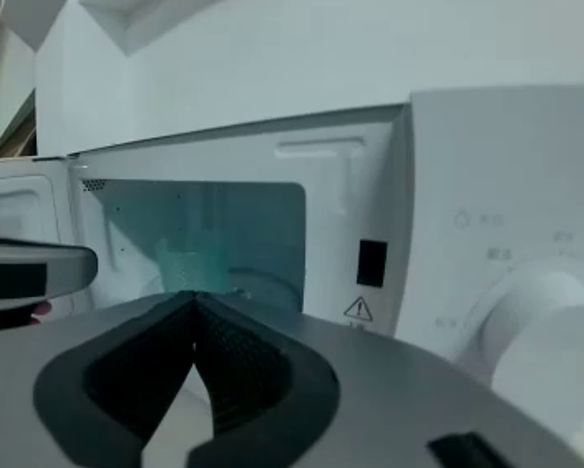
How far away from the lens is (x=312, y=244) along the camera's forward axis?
5.04 inches

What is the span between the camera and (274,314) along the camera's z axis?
10.1 centimetres

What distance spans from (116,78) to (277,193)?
1.843 feet

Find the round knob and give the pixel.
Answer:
(536, 331)

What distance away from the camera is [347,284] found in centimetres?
12.6

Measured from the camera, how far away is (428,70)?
0.983 feet

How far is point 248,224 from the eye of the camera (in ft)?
1.504

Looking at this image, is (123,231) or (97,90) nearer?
(123,231)

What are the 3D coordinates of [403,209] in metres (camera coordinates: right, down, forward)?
(0.044, -0.008, 0.101)

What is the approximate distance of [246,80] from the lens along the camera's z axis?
394 millimetres

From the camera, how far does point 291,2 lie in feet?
1.043

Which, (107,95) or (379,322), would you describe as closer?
(379,322)

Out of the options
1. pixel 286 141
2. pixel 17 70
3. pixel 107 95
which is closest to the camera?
pixel 286 141

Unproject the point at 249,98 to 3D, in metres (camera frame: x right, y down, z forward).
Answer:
(-0.065, -0.240, 0.404)

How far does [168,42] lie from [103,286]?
1.807 ft

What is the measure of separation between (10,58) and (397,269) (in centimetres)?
249.4

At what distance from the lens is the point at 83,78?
0.396m

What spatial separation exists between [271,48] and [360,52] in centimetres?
15.3
